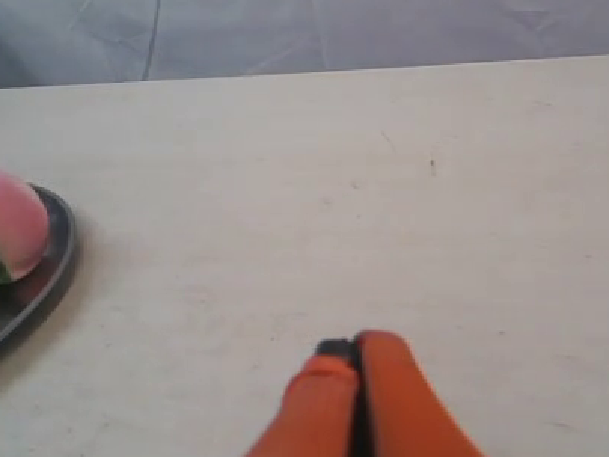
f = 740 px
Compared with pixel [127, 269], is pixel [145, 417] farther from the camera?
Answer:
no
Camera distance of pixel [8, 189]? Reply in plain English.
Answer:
Along the camera's viewing axis, pixel [8, 189] is 47.9 cm out.
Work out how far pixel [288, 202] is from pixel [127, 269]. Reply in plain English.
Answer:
As the crow flies, pixel [288, 202] to pixel [127, 269] is 11.2 cm.
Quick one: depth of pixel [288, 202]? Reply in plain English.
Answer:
In this image, the depth of pixel [288, 202] is roughly 51.0 cm.
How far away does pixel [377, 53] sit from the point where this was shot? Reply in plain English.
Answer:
The camera sees pixel [377, 53] at a depth of 72.9 cm.
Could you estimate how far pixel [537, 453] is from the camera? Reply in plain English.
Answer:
The camera is separated from pixel [537, 453] by 30.9 cm.
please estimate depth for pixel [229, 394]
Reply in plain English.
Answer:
Pixel [229, 394] has a depth from the camera of 37.2 cm.
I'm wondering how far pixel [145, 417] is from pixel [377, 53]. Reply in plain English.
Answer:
The segment joining pixel [377, 53] and pixel [145, 417] has a length of 46.9 cm.
